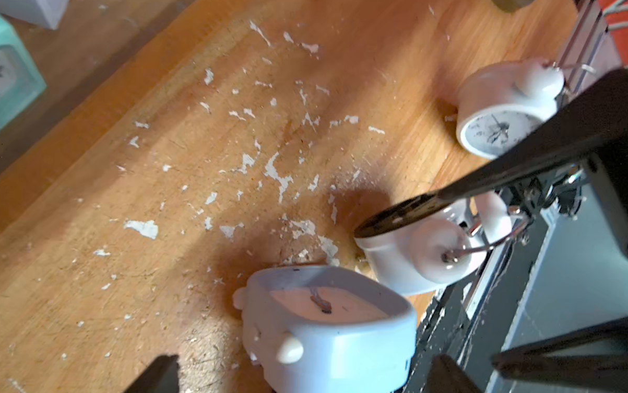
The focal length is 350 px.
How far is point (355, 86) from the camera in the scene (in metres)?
0.300

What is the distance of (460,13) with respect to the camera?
0.382 metres

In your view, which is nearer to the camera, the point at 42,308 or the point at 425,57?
the point at 42,308

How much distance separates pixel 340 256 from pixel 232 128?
127 mm

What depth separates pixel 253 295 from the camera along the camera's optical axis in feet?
0.666

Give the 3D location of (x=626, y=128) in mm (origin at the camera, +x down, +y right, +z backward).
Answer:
(-26, 126, -146)

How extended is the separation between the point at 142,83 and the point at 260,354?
15.1 cm

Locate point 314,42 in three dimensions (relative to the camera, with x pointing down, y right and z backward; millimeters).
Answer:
(-117, 0, -278)

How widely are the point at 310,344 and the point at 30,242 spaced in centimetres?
15.3

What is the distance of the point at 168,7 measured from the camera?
21.5cm

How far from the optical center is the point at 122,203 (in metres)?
0.203

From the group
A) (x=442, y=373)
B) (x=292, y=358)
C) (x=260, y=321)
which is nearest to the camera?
(x=442, y=373)

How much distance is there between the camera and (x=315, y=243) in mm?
273

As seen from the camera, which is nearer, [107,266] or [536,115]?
[107,266]

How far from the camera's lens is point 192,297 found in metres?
0.223

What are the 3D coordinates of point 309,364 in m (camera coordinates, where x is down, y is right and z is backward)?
(0.071, -0.003, -0.166)

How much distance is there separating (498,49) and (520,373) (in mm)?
356

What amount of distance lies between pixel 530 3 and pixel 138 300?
0.516m

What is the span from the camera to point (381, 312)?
0.191 meters

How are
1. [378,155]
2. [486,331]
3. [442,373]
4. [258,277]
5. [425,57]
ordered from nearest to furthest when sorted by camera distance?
1. [442,373]
2. [258,277]
3. [378,155]
4. [425,57]
5. [486,331]

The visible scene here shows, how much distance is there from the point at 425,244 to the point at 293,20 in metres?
0.185

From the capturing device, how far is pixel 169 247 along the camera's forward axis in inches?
8.51

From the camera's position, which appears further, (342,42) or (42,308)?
(342,42)
